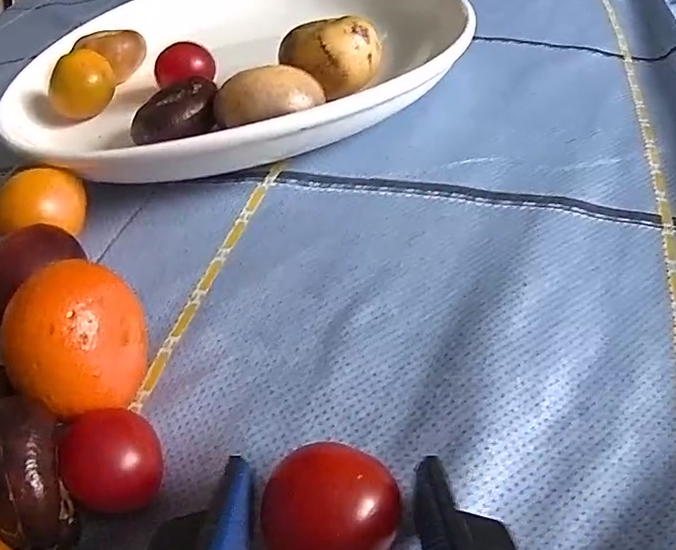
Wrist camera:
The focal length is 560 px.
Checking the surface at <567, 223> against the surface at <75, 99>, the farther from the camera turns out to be the surface at <75, 99>.
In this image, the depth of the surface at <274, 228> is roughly 20.6 centimeters.
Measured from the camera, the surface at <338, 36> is 22.6 centimeters away.
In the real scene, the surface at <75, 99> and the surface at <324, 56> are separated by 13.6 centimeters, point to point.
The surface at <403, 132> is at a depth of 24.4 centimeters.
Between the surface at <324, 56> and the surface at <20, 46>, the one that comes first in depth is the surface at <324, 56>.
